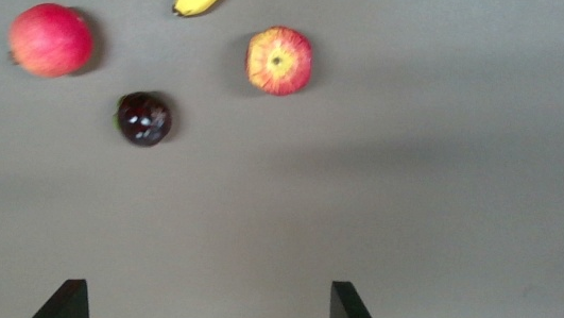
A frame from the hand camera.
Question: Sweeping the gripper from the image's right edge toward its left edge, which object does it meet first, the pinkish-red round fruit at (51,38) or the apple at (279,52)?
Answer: the apple

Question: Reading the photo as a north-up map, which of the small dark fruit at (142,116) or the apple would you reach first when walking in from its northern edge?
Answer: the apple

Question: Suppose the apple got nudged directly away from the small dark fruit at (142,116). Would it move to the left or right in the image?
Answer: right

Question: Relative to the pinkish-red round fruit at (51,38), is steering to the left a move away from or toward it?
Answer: toward

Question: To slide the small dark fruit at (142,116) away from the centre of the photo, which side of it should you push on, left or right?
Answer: right

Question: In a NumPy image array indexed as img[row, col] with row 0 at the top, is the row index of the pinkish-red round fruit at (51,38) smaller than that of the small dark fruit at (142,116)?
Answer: yes

